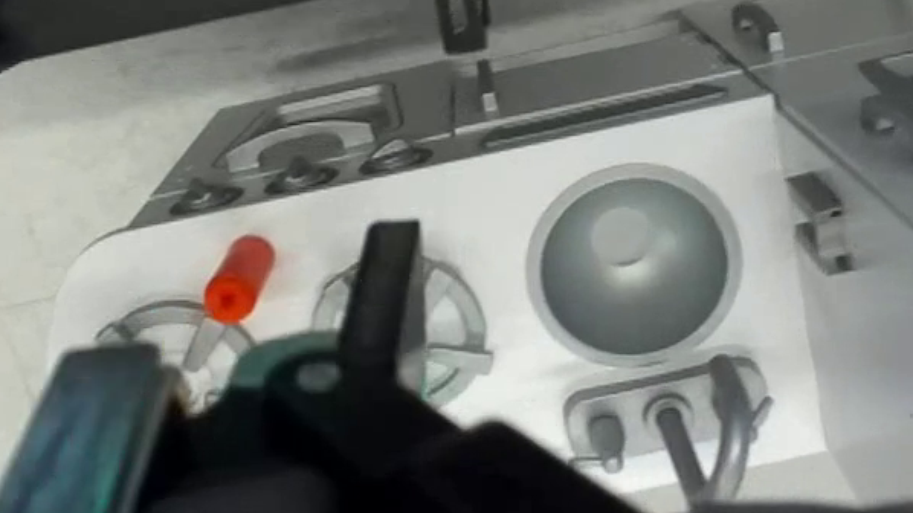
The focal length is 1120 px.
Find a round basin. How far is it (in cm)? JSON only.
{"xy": [635, 301], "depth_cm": 87.4}
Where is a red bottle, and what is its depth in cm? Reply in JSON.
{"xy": [240, 275], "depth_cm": 76.2}
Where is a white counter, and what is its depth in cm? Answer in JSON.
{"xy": [478, 208], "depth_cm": 84.0}
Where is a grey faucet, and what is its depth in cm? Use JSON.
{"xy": [677, 445], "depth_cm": 84.9}
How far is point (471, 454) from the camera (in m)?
0.094
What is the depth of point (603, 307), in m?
0.872
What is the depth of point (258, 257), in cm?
81.1
